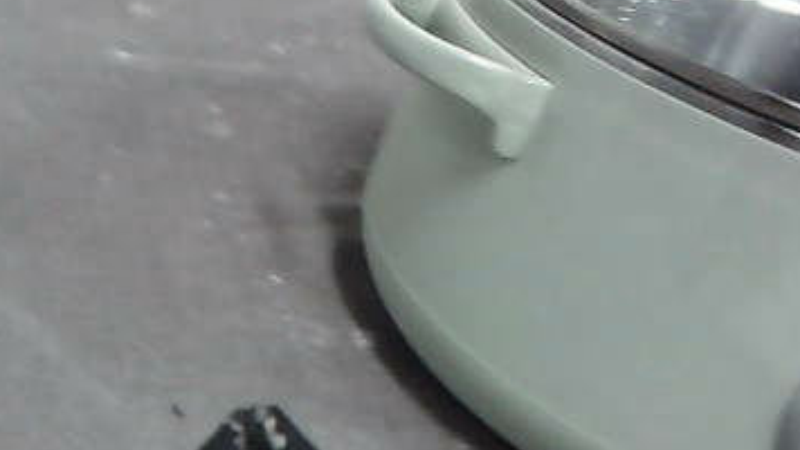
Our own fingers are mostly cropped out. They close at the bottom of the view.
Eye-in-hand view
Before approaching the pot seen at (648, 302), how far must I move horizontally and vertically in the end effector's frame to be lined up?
right: 4.0 in, then down: 1.5 in
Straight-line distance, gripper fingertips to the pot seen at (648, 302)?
6.7 in
